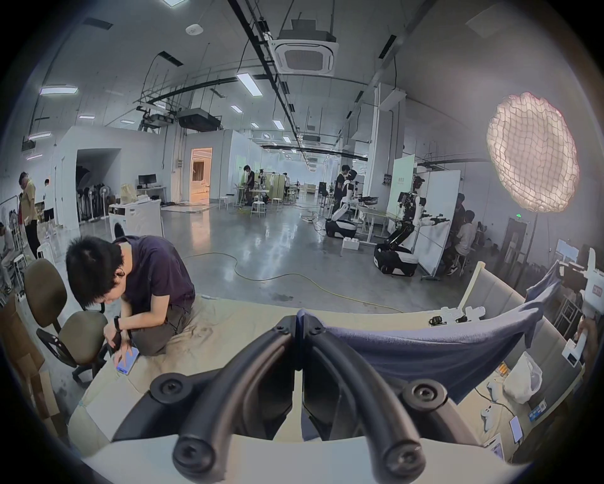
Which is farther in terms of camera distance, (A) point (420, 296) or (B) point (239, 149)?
(B) point (239, 149)

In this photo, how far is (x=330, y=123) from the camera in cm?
619.0

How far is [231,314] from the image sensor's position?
81.7cm

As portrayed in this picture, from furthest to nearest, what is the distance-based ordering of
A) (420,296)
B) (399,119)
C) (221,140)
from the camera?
(221,140), (399,119), (420,296)

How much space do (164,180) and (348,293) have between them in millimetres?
7232

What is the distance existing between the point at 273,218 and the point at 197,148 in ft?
14.230

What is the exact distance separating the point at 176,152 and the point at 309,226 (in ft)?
19.138

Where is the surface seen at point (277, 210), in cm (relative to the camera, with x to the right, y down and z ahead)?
(-84.6, -111.2, 604.1)

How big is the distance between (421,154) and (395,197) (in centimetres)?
390.7

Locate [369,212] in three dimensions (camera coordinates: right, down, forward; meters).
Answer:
(1.397, -0.630, 3.543)

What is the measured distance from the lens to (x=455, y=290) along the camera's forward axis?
82.50 inches

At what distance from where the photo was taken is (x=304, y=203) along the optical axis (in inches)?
255.37

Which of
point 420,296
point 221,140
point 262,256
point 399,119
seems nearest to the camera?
point 420,296

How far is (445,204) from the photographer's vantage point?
217.7 centimetres

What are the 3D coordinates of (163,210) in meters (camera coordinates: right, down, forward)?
(-4.792, -1.121, 4.857)

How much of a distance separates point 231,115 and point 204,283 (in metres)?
6.659

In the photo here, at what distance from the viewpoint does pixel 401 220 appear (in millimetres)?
2441

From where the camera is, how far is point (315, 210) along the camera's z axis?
6121 mm

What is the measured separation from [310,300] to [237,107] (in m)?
7.135

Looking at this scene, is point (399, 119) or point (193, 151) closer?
point (399, 119)

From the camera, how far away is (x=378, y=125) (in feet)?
15.129

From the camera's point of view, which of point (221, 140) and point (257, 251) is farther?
point (221, 140)

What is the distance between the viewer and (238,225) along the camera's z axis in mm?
4054
